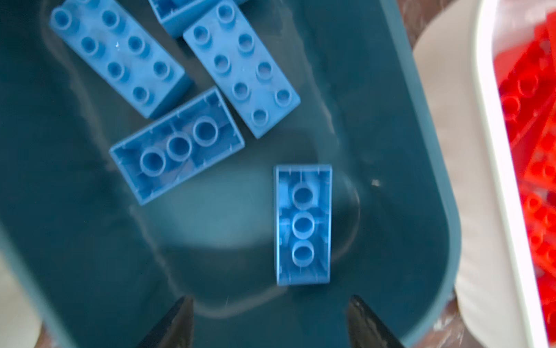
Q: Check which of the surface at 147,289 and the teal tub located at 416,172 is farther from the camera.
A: The surface at 147,289
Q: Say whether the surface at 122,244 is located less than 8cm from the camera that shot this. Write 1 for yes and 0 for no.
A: 0
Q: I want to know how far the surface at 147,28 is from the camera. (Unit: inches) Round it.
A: 5in
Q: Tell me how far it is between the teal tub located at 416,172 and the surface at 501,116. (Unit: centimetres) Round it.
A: 4cm
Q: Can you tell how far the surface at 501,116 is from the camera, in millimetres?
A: 97mm
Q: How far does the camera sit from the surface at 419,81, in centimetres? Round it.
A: 9cm
